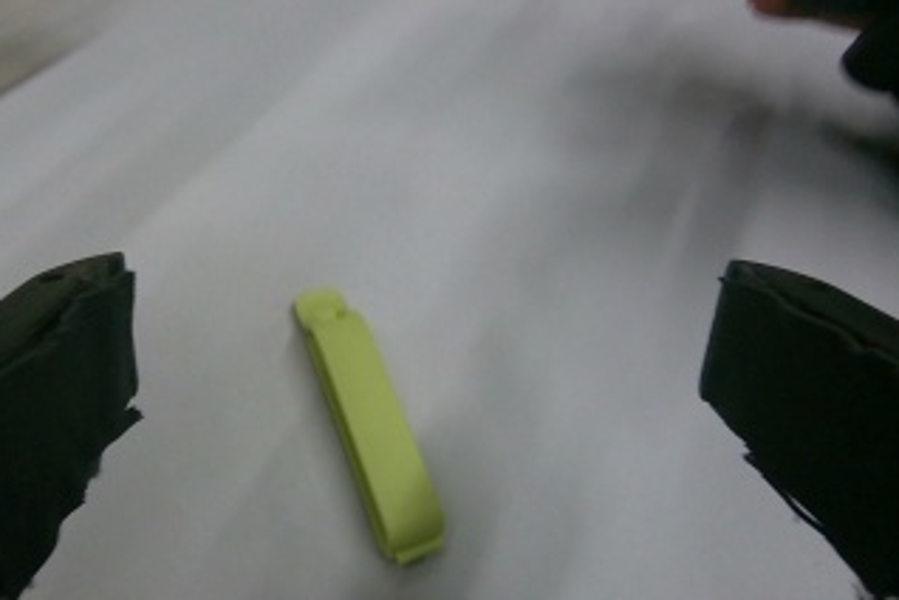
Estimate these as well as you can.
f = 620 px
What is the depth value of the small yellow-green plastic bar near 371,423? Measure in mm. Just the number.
133
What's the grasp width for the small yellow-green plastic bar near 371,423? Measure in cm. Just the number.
1.4
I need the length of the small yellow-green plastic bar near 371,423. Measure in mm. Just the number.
68
